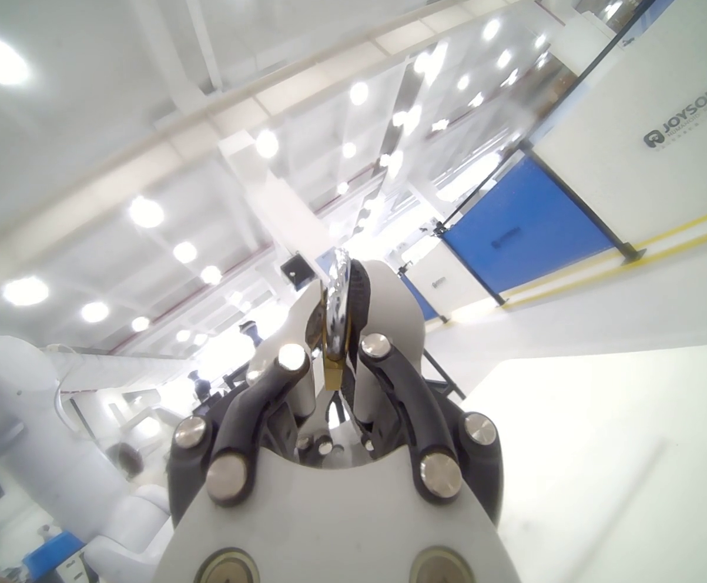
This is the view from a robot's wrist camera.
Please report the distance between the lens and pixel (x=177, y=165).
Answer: 94.6 in
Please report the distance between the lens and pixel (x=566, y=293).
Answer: 90.8 in
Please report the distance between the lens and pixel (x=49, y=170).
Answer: 82.4 in
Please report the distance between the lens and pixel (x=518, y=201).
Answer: 96.2 in
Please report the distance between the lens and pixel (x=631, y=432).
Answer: 12.3 in
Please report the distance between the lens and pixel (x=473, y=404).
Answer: 24.9 in
